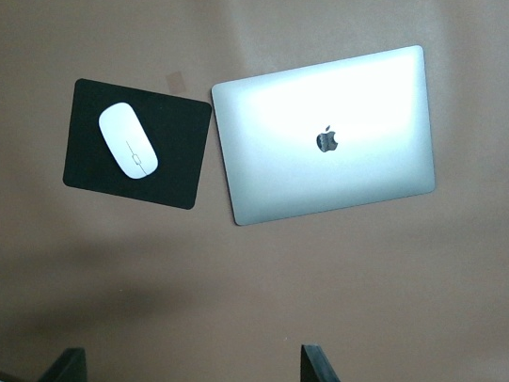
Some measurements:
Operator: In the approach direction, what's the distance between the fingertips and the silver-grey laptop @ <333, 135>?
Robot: 0.379 meters
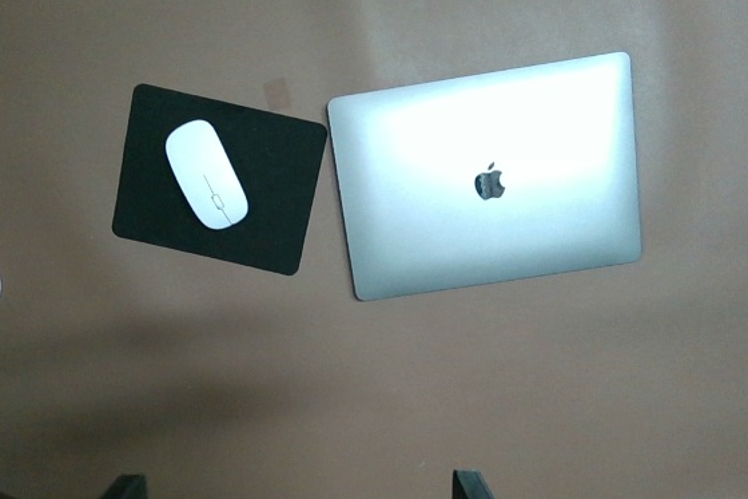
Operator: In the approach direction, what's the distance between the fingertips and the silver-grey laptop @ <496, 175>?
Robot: 0.377 meters
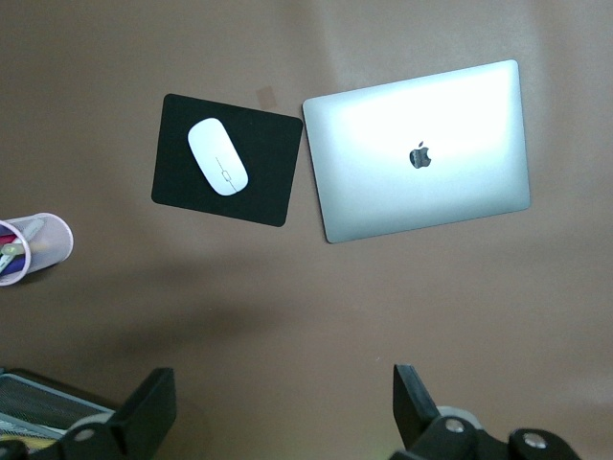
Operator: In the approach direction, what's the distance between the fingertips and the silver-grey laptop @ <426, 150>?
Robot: 0.379 meters
